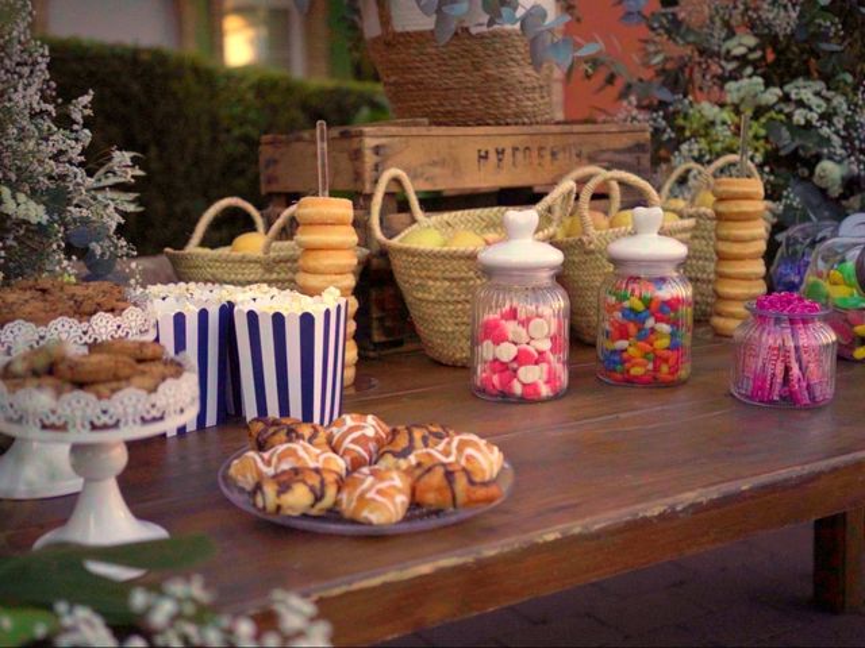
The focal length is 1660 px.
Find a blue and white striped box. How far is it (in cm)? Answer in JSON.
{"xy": [206, 355], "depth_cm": 181.7}
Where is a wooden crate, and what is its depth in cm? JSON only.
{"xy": [438, 172], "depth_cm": 223.2}
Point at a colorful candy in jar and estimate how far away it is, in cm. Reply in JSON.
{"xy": [645, 308], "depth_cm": 194.5}
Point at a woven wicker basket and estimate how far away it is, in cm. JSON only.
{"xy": [449, 266], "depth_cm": 202.4}
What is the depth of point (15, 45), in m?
1.861
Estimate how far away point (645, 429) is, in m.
1.792
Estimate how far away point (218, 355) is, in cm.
182.7
